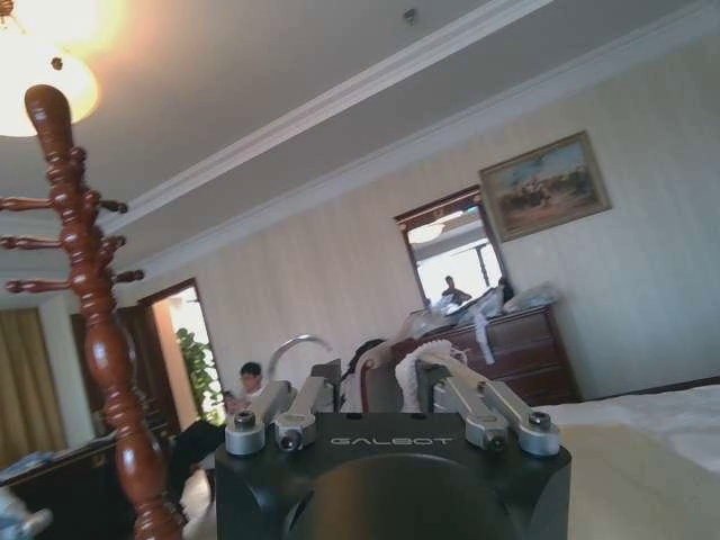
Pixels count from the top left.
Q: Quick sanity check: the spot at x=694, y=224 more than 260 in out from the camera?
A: no
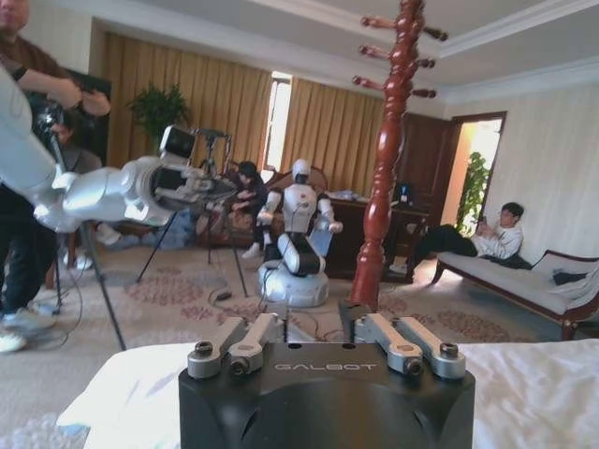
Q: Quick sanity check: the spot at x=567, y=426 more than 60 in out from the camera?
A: no
